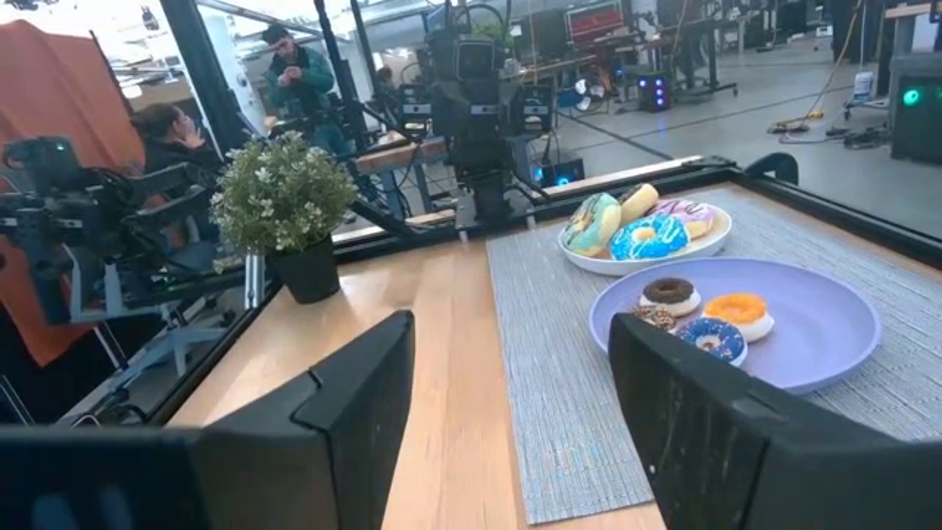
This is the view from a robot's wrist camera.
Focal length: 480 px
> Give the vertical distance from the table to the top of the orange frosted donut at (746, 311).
around 0.024 metres
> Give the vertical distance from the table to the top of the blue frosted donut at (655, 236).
around 0.039 metres
